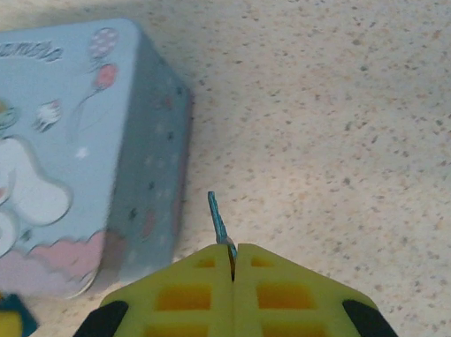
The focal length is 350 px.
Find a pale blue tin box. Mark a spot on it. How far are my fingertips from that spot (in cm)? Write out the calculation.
Where the fingertips would meet: pixel (233, 263), depth ~ 9.3 cm
Pale blue tin box: pixel (66, 117), depth ~ 16.2 cm
Ahead = object depth - fingertip depth = 16.2 - 9.3 = 6.9 cm
Right of the fingertips ~ -7.8 cm
Down from the fingertips ~ -4.3 cm
Total distance = sqrt(ahead**2 + right**2 + down**2) = sqrt(6.9**2 + (-7.8)**2 + (-4.3)**2) = 11.3 cm
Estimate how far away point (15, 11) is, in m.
0.297
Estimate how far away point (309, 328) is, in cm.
5.9
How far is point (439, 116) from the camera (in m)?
0.189
